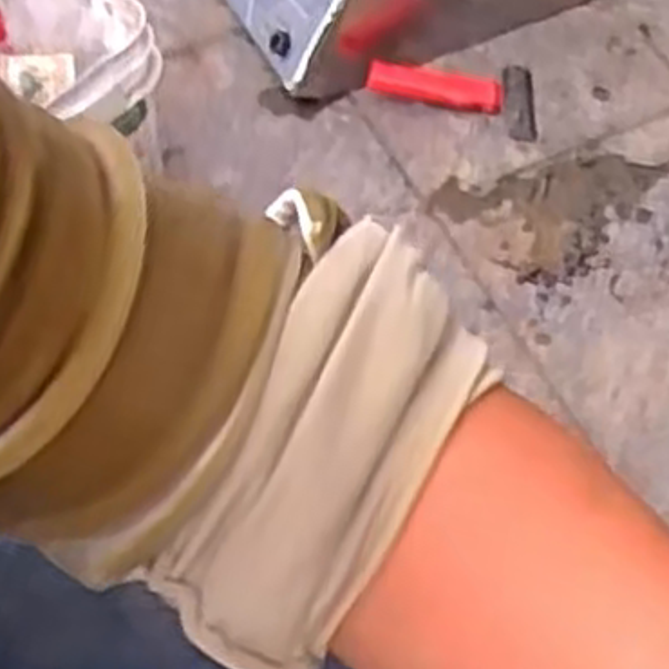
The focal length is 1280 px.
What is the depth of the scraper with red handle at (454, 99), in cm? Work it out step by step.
Opposite edges: (370, 64), (536, 118)
Real size ≈ 16.7 cm
Size in the image = √((536 − 370)² + (118 − 64)²) = 175 px
Depth = focal length × real size ÷ size in the image = 1280 × 16.7 ÷ 175 = 122.1 cm
